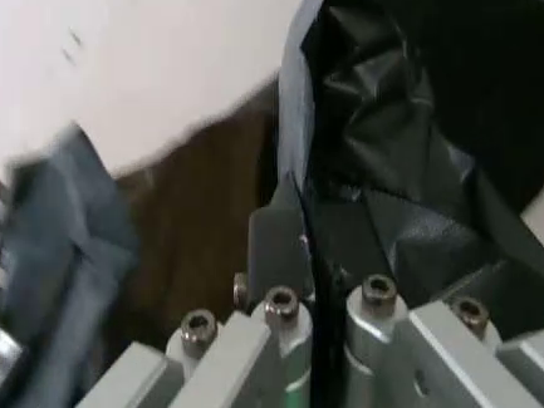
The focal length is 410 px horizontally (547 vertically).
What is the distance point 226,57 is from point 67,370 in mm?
384

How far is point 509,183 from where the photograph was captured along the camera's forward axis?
449 mm

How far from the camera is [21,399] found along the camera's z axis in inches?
6.28

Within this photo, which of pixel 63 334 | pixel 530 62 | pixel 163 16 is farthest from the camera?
pixel 163 16

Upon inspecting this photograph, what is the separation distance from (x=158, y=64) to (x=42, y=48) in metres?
0.18

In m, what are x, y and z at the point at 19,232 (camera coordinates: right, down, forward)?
(-0.105, 0.009, 0.165)

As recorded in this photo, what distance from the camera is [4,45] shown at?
0.56 meters

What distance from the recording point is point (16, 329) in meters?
0.16

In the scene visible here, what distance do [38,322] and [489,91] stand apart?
1.337 feet

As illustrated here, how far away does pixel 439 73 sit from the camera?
1.315ft

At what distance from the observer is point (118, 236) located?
18.5 centimetres

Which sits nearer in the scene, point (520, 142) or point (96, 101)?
point (520, 142)

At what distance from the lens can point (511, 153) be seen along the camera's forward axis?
43.4 cm

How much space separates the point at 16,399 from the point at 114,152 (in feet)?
1.65

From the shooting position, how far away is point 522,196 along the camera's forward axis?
1.497 ft

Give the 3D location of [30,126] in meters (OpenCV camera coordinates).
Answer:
(-0.386, -0.093, 0.634)

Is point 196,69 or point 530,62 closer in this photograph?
point 530,62

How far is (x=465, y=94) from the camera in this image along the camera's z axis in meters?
0.41

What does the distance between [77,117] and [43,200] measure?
48.7 cm

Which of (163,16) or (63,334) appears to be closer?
(63,334)

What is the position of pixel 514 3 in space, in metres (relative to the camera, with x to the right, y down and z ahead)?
(0.210, -0.131, 0.356)

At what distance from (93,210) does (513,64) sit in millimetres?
383

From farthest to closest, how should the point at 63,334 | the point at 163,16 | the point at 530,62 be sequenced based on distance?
the point at 163,16 > the point at 530,62 > the point at 63,334
